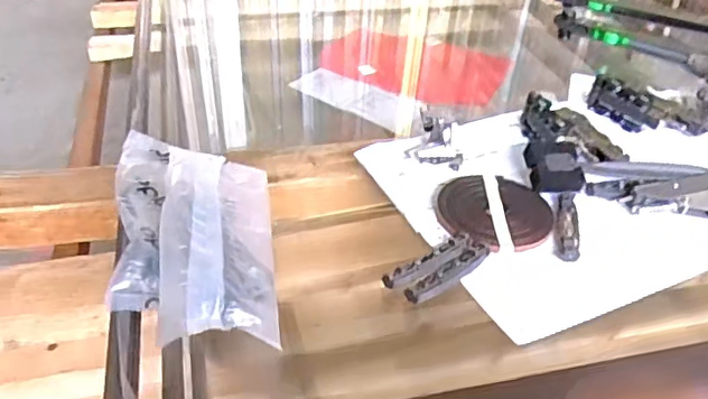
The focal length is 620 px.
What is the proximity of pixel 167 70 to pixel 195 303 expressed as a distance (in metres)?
2.671

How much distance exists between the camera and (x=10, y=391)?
0.516m

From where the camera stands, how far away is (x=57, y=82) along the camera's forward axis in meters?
2.075

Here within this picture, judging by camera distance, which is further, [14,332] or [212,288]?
[14,332]

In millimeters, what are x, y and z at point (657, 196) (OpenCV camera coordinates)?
(218, -2, 446)

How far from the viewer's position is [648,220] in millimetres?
431

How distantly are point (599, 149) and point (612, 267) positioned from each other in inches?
5.00

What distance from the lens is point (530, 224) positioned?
1.386 ft

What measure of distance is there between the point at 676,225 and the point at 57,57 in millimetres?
2084

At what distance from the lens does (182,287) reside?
32.4cm

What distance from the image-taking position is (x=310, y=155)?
51.1 cm

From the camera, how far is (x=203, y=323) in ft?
1.029

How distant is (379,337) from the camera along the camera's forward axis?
58.1 cm

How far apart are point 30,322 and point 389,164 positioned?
29.5 cm

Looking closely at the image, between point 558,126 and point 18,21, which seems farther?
point 18,21

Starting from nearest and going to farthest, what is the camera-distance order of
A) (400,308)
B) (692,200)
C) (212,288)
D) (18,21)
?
(212,288), (692,200), (400,308), (18,21)

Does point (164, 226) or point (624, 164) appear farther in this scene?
point (624, 164)

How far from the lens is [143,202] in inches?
15.22

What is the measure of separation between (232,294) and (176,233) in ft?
0.176

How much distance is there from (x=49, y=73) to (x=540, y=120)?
1.966 m

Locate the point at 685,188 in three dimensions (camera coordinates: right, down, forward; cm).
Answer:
(24.1, -0.8, 45.1)

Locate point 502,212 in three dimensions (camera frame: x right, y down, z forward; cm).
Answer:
(10.2, 0.9, 42.7)

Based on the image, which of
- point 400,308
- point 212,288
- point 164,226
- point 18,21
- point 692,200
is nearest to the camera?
point 212,288
